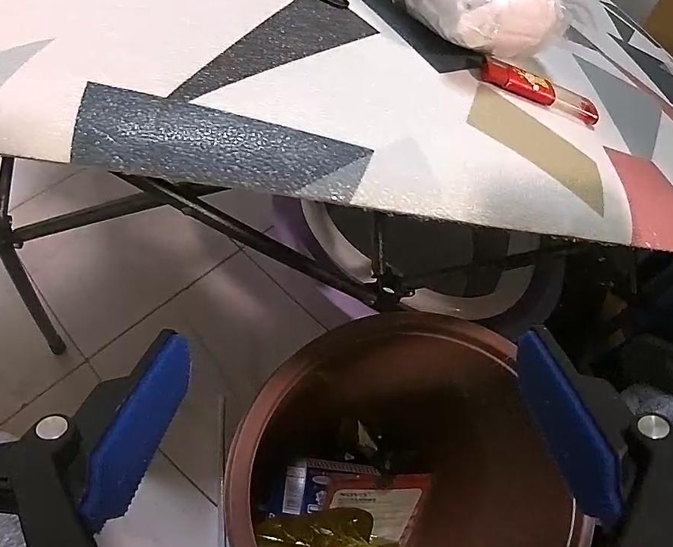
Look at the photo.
| the spot at pixel (17, 79) range from camera | 0.147 m |
| the red tube at pixel (539, 89) compared to the patterned table at pixel (51, 35), nearer | the patterned table |
| camera-nearest of the gold wrapper at pixel (324, 534) and the spot at pixel (255, 178) | the spot at pixel (255, 178) |
| closer to viewer the spot at pixel (181, 222) vs the spot at pixel (121, 322) | the spot at pixel (121, 322) |
| far object the spot at pixel (237, 467) vs the spot at pixel (80, 372) | the spot at pixel (80, 372) |
| the spot at pixel (153, 522) depth from viewpoint | 0.486 m |
| distance between the spot at pixel (17, 79) and the red tube at pixel (539, 89) | 0.272 m |
| Euclidean the gold wrapper at pixel (324, 534)–the patterned table at pixel (51, 35) | 0.407 m |
